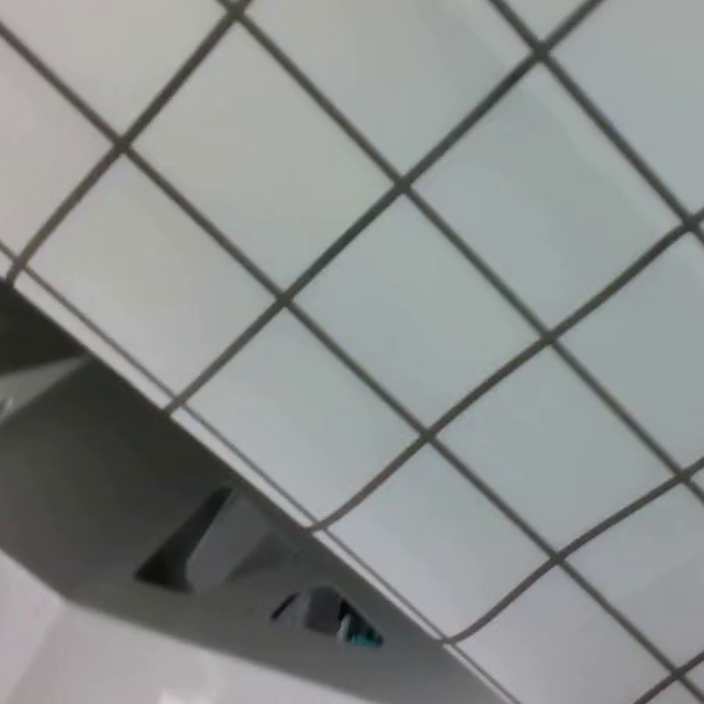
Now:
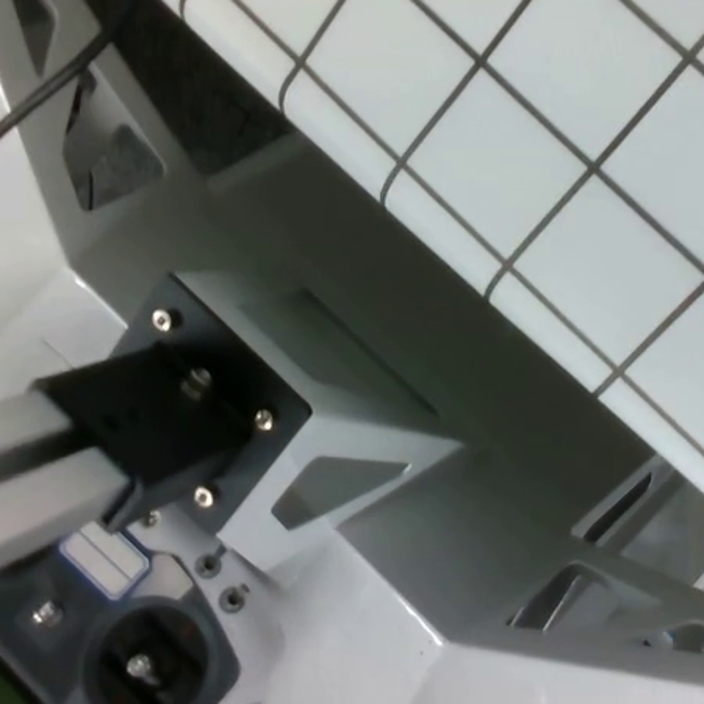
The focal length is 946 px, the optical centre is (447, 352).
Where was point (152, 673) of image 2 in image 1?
out of view
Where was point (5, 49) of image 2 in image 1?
out of view
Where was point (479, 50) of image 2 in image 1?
out of view
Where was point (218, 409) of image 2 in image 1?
out of view
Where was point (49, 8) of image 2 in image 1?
out of view
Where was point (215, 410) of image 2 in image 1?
out of view
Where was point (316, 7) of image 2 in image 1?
out of view
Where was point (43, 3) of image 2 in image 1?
out of view
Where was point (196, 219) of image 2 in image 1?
out of view
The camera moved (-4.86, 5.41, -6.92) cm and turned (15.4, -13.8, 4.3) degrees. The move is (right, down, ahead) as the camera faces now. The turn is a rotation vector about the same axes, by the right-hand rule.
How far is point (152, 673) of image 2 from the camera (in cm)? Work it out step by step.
In image 1: out of view, so can't triangulate
Depth ≈ 47.8 cm
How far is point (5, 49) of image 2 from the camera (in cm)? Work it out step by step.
In image 1: out of view, so can't triangulate
Depth ≈ 47.9 cm
